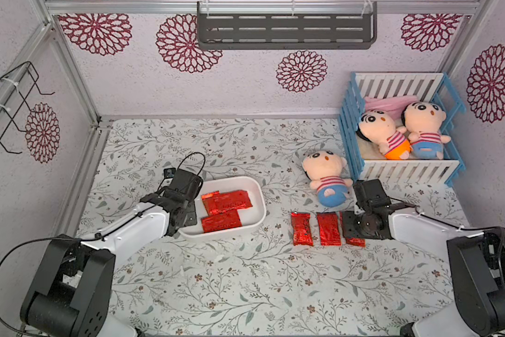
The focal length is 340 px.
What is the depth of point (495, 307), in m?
0.45
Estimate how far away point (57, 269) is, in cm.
45.9
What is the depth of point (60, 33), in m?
1.00
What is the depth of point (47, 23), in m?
0.96
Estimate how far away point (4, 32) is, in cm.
81.5
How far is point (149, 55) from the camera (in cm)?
109.6
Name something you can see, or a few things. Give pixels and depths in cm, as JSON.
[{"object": "blue white toy crib", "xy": [431, 86], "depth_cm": 110.4}, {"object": "plush doll orange shorts", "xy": [379, 128], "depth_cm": 103.0}, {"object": "plush doll blue shorts crib", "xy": [423, 120], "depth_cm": 102.0}, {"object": "pink blanket", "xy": [394, 106], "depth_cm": 111.7}]
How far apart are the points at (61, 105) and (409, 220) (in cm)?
101.3
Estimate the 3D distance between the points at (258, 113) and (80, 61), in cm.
62.0
